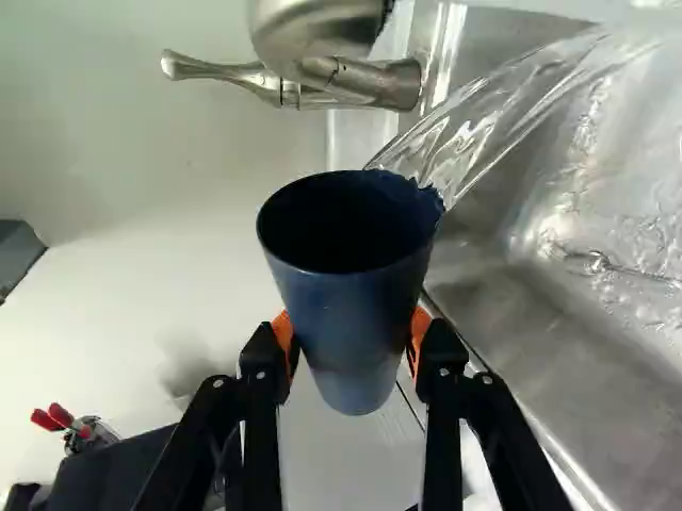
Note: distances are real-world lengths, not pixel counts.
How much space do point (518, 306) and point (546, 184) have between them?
18.9 cm

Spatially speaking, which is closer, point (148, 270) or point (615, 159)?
point (615, 159)

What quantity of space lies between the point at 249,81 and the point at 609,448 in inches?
20.29

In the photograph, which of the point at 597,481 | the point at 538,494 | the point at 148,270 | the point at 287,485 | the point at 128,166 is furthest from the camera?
the point at 148,270

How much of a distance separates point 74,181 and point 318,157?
335mm

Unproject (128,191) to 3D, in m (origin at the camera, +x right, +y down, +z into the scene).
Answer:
(-0.316, -0.108, 0.355)

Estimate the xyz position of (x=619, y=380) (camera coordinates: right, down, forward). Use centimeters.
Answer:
(31.8, 13.4, 29.0)

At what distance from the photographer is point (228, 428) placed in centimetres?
11.5

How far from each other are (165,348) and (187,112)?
1.541 feet

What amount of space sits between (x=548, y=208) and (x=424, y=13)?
31.6cm

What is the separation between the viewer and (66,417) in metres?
0.41

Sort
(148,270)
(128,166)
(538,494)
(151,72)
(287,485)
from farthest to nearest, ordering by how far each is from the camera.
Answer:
(148,270)
(287,485)
(128,166)
(151,72)
(538,494)

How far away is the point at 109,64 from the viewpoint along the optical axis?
27.7cm

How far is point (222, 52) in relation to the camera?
0.31 meters

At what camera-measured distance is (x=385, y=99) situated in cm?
29.5

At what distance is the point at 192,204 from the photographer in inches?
15.65

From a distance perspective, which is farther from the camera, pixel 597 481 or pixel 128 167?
pixel 128 167

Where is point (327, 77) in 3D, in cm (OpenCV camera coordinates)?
(-2.0, -16.4, 21.6)

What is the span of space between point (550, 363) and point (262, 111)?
51.3cm

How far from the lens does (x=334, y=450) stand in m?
0.42

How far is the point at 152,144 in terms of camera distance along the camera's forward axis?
1.101 feet

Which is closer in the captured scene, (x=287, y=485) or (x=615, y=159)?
(x=615, y=159)

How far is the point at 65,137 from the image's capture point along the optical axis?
0.30 m
